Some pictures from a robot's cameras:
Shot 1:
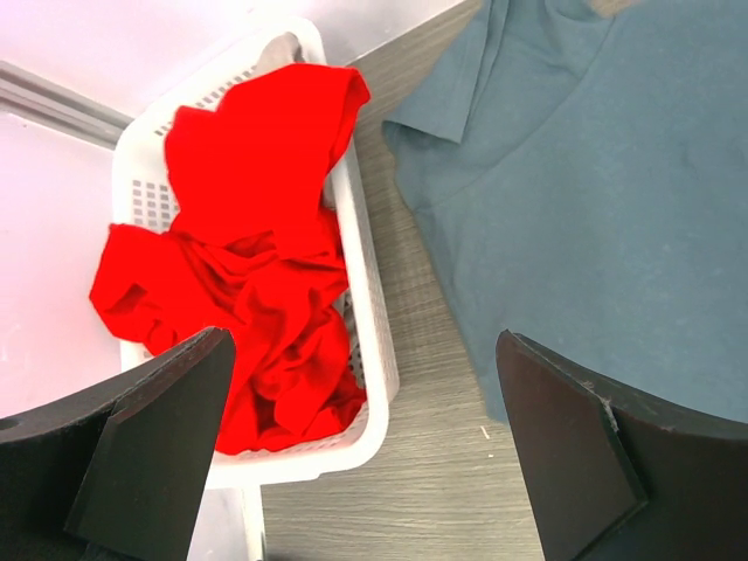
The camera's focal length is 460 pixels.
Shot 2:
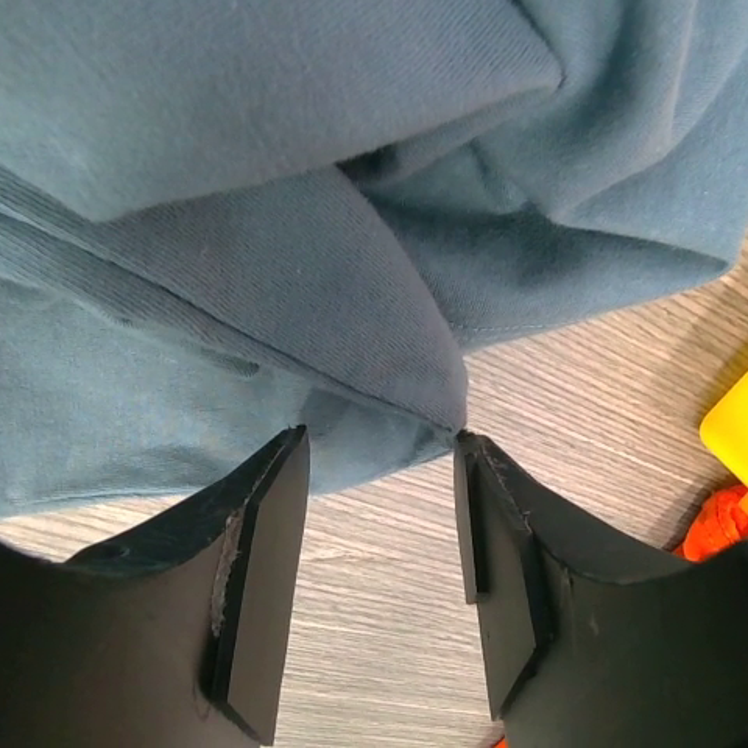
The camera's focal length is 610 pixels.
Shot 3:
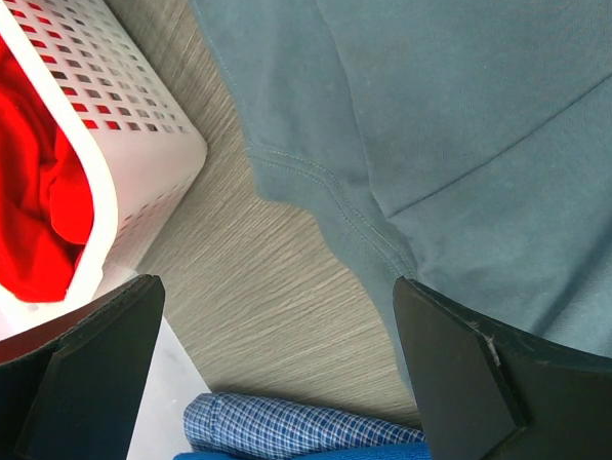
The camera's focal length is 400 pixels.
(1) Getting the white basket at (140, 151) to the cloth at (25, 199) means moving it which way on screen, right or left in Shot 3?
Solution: left
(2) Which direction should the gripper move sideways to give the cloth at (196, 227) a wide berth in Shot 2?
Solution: right
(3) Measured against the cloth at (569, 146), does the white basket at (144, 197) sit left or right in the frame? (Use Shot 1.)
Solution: left
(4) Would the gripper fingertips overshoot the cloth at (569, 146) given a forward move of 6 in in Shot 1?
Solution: nope
